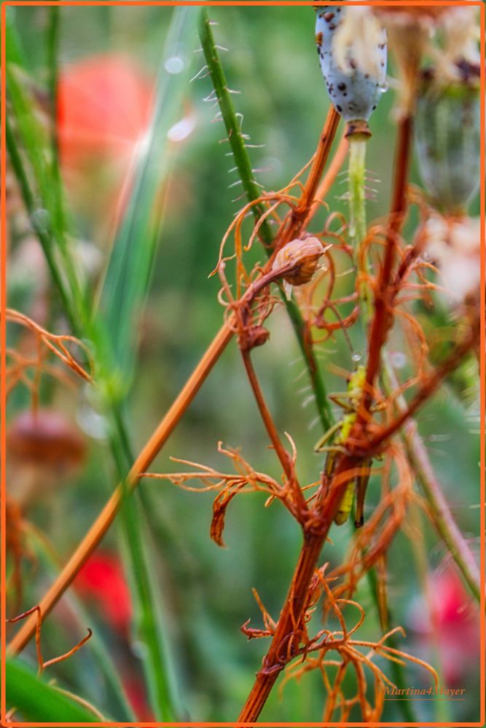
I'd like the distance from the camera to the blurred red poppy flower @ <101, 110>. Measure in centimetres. 38.8 cm
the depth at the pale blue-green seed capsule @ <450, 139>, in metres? 0.145 m
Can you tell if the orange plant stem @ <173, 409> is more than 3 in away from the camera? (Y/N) Y
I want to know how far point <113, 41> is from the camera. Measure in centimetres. 43.8 cm
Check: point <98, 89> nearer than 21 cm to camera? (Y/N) N
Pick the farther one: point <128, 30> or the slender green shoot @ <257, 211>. point <128, 30>
